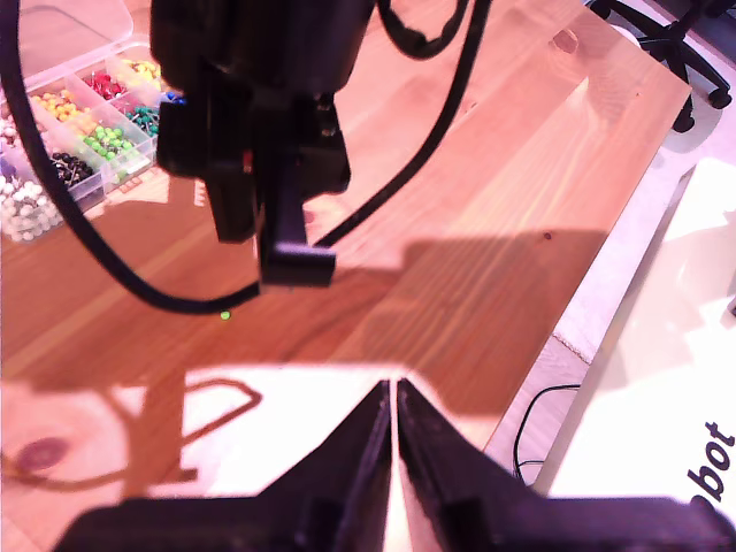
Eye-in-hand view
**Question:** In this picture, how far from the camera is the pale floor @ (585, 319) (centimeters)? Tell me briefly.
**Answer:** About 136.6 centimetres.

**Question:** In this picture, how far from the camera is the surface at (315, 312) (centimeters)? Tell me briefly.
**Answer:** About 25.9 centimetres.

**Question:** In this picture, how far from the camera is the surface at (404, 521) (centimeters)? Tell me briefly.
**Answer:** About 22.4 centimetres.

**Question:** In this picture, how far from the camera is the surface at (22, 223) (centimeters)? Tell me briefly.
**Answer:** About 22.3 centimetres.

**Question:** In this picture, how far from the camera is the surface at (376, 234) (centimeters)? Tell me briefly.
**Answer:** About 29.7 centimetres.

